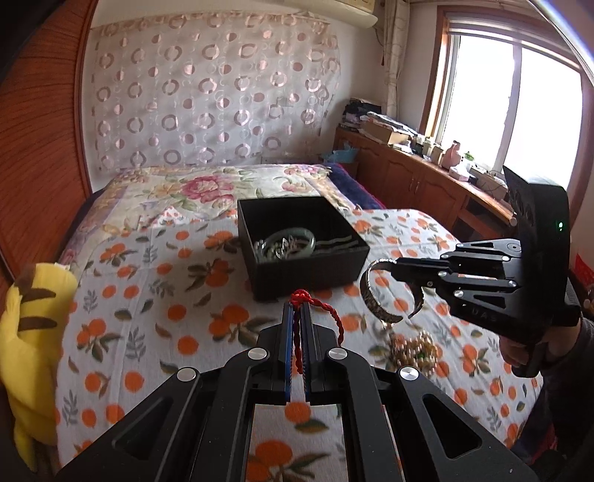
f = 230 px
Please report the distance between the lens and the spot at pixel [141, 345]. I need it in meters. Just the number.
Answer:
0.17
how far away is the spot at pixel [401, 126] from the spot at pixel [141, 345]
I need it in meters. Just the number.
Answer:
1.98
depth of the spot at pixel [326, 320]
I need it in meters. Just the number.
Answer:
0.23
